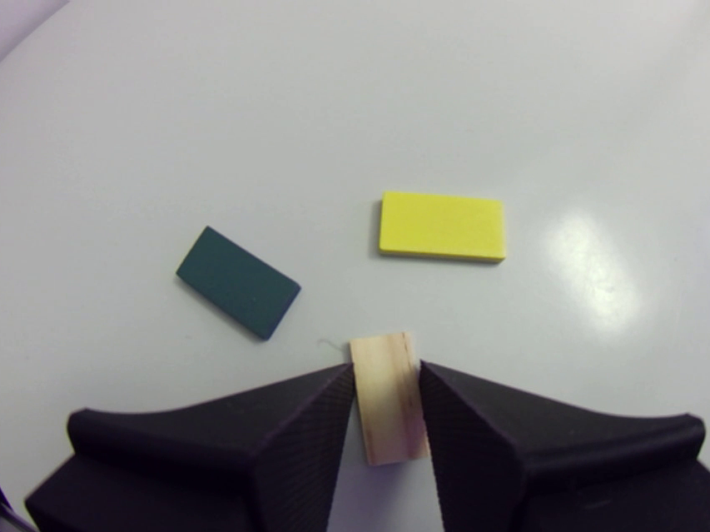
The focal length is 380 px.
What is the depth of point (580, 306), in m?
0.121
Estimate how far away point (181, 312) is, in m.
0.120
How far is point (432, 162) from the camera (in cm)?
13.5
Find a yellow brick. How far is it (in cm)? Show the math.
Position in the image: (435, 226)
Opposite edges: (381, 221), (502, 231)
Size in pixels = √((502 - 381)² + (231 - 221)²) = 121 px
Actual size ≈ 4.1 cm
Distance from the camera = focal length · actual size / size in pixels = 380 · 4.1 / 121 = 12.9 cm
